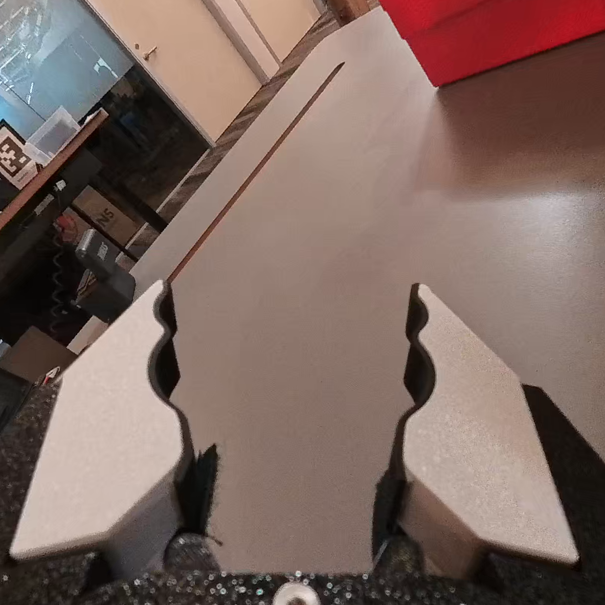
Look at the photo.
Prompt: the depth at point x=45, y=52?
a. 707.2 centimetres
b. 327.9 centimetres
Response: b

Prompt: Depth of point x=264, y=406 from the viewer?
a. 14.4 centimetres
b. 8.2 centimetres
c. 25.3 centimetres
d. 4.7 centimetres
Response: c

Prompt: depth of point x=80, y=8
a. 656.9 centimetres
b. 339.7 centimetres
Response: b

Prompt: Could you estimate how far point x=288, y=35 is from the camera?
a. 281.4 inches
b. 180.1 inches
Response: b

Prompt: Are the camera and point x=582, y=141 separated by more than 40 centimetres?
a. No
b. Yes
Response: a

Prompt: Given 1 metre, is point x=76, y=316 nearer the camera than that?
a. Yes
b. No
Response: b

